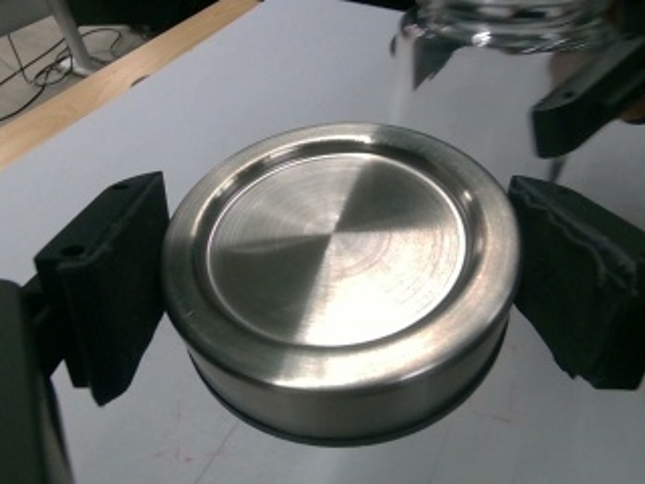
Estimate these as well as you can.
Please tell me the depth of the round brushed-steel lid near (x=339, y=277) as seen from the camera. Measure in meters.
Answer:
0.088 meters.
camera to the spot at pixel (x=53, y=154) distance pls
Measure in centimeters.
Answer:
37.4 centimeters.
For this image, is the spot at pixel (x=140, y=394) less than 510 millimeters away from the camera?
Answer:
Yes.
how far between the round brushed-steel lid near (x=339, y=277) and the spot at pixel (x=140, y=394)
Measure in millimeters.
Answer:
189 millimeters.
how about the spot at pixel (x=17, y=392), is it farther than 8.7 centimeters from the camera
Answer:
No.
